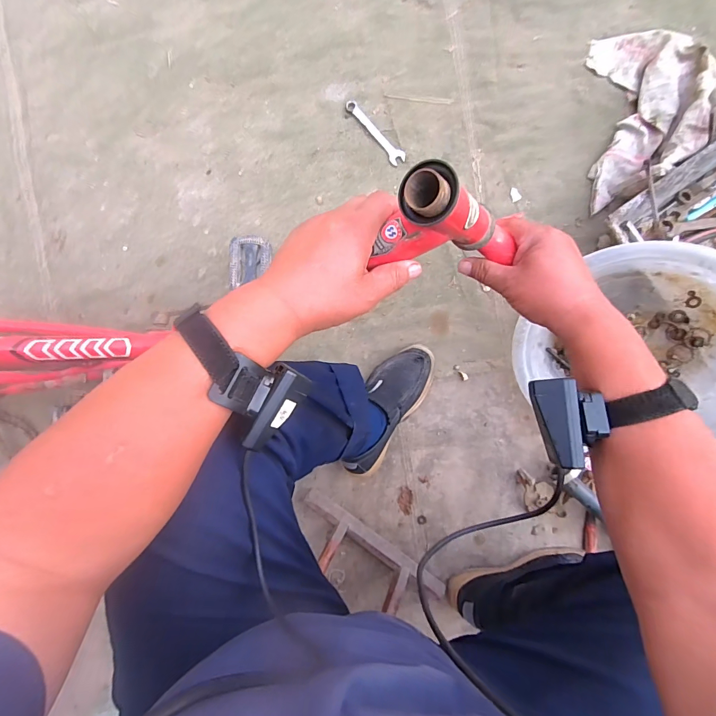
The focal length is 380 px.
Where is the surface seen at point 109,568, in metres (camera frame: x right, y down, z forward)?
(-0.141, 0.120, 0.216)

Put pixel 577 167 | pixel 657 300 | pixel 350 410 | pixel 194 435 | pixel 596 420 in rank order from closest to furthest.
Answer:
pixel 194 435, pixel 596 420, pixel 350 410, pixel 657 300, pixel 577 167

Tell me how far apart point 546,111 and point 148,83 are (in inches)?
29.35

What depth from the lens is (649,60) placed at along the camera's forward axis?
0.673 m

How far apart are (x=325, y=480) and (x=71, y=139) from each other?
815mm

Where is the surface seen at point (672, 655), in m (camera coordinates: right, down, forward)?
(0.184, 0.175, 0.222)

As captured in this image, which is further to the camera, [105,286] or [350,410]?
[105,286]

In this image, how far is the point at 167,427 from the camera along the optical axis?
22.8cm

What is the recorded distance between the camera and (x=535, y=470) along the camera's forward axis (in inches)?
28.68

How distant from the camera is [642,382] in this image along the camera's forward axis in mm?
274

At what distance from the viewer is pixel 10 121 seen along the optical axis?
70.4 cm

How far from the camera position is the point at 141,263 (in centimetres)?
73.9

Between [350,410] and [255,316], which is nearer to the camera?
[255,316]

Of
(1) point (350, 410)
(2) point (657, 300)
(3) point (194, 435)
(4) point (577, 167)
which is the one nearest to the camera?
(3) point (194, 435)

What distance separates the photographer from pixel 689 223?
0.683 meters

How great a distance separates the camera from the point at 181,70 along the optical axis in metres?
0.712

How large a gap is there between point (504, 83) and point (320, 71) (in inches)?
13.80

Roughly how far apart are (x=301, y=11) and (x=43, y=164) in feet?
1.849

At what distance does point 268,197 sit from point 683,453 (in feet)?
2.371

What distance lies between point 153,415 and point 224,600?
7.12 inches

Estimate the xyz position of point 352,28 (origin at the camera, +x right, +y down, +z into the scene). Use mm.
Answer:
(-9, -606, 697)

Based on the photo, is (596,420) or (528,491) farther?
(528,491)

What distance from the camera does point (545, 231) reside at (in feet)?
1.100
